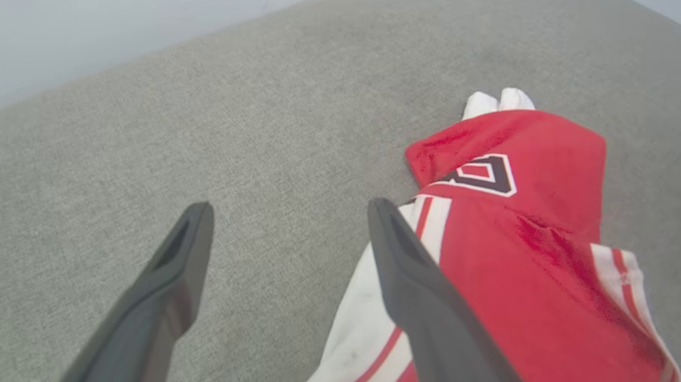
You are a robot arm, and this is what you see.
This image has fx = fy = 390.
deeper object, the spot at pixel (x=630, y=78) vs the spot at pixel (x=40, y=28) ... the spot at pixel (x=40, y=28)
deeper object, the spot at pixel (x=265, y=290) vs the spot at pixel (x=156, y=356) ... the spot at pixel (x=265, y=290)
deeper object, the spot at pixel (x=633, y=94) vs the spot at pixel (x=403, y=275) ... the spot at pixel (x=633, y=94)
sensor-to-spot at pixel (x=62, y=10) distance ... 16.8 inches
